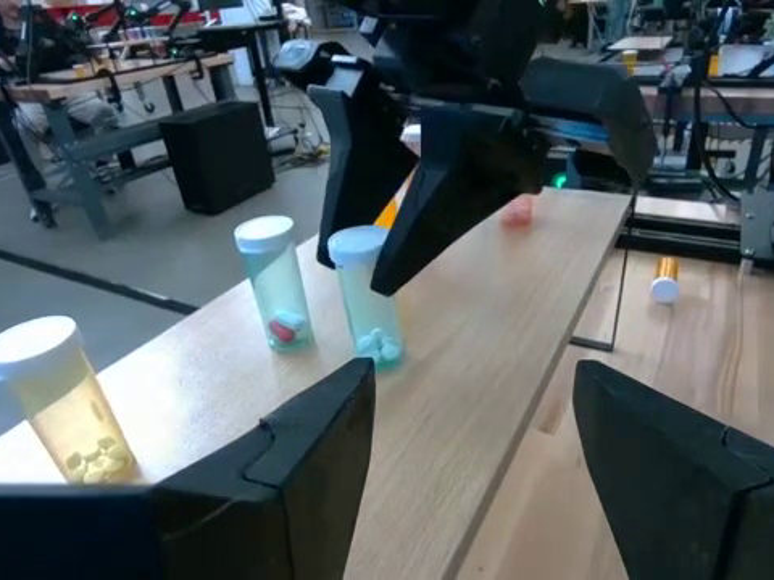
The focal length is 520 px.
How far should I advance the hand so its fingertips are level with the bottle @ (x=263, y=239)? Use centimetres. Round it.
13 cm
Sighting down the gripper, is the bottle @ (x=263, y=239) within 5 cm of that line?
no
